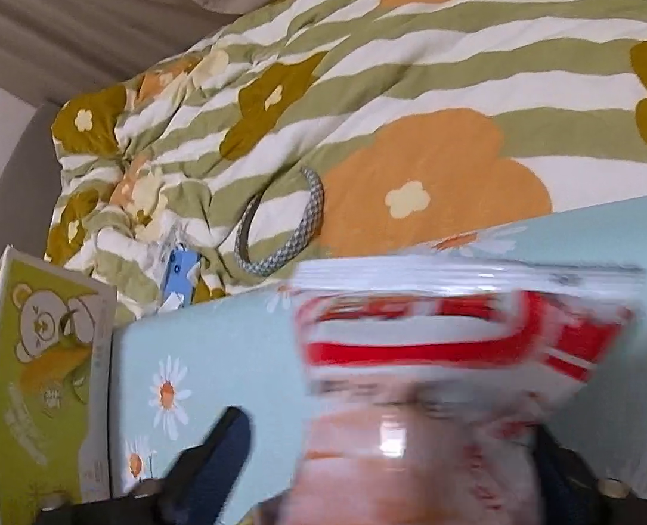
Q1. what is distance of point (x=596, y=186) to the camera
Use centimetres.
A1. 27.1

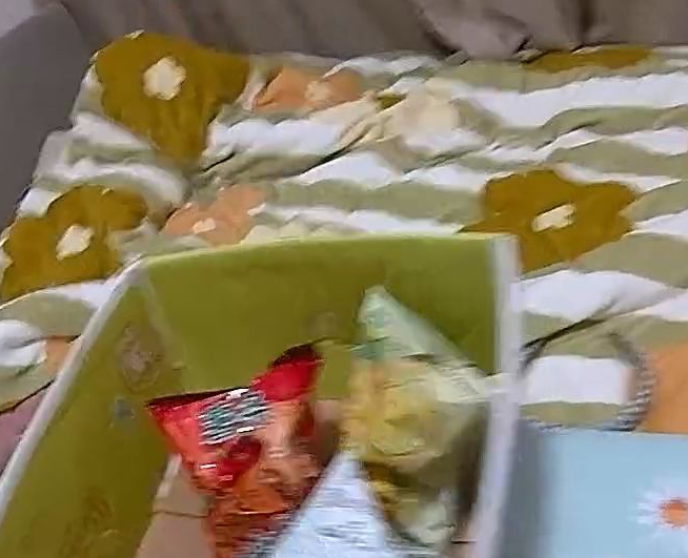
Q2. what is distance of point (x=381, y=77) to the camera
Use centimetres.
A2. 132.4

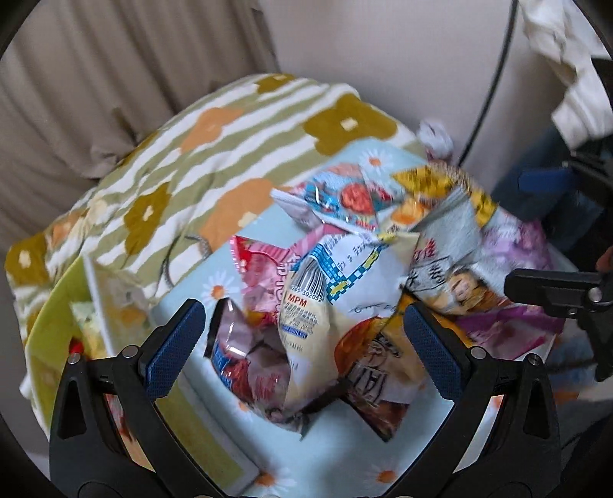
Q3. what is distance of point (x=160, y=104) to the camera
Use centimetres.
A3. 93.2

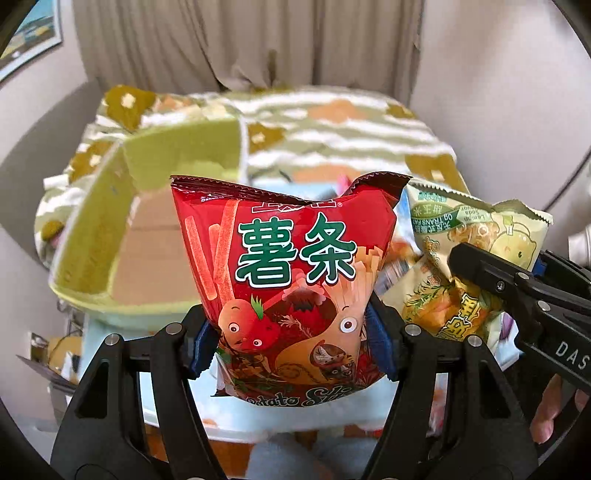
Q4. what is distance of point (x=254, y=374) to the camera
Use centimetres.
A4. 8.1

